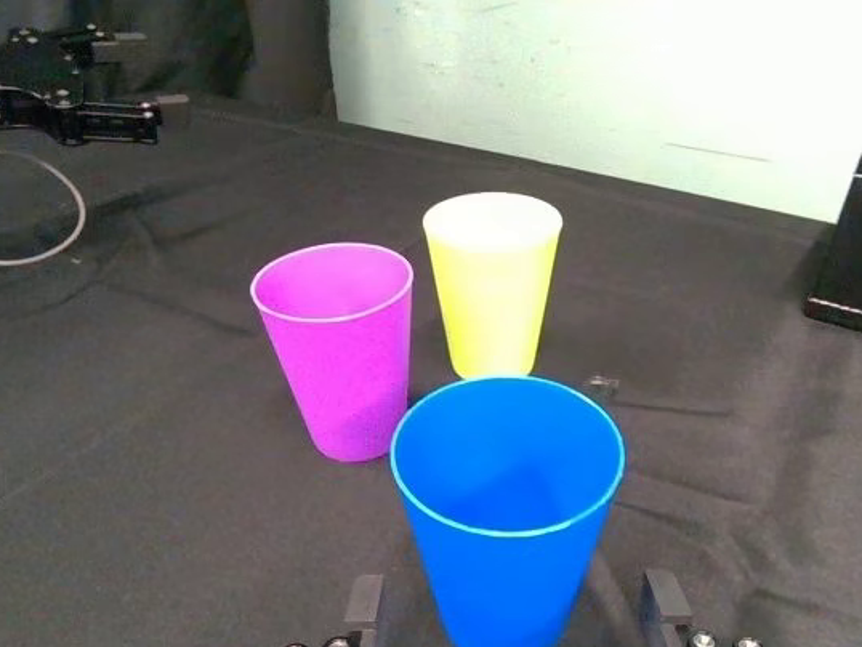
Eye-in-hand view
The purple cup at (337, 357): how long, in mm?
94 mm or so.
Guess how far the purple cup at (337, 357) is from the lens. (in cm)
Looks like 23.7 cm.
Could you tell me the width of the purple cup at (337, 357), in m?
0.054 m
